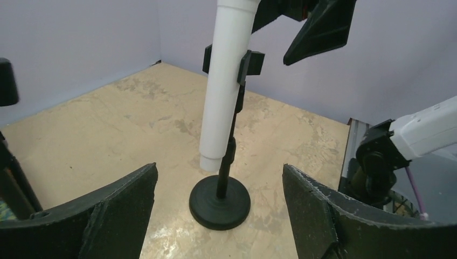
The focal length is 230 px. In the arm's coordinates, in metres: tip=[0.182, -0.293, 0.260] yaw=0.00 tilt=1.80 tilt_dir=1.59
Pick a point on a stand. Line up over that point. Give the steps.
Stand: at (219, 200)
Going straight down, the gripper lands: below the image
Offset right in the image ≈ 0.009 m
Offset up in the image ≈ 0.153 m
Image right, in the arm's axes = (cos(yaw), sin(yaw)) = (cos(0.00), sin(0.00)) = (1.000, 0.000)
Image up, in the arm's axes = (-sin(yaw), cos(yaw)) = (0.000, 1.000)
Move = offset right * image right + offset up * image up = 0.009 * (1.000, 0.000) + 0.153 * (0.000, 1.000) = (0.009, 0.153) m
Target = tip + move = (0.182, -0.293) + (0.009, 0.153) = (0.191, -0.140) m
Distance to move = sqrt(0.009^2 + 0.153^2) = 0.153 m
Lined up before the move (within 0.02 m)? 0.153 >= 0.02, so no
